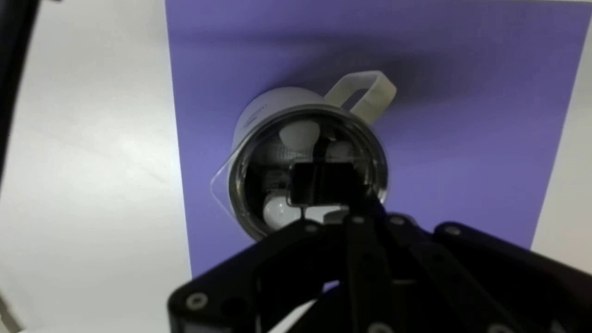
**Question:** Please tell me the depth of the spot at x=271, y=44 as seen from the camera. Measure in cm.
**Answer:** approx. 24.2 centimeters

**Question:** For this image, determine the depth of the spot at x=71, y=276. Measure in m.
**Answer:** approx. 0.279 meters

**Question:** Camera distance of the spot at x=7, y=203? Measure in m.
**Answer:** approx. 0.252 meters

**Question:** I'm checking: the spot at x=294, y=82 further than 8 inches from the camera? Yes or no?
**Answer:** yes

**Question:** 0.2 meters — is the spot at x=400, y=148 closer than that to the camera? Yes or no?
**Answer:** no

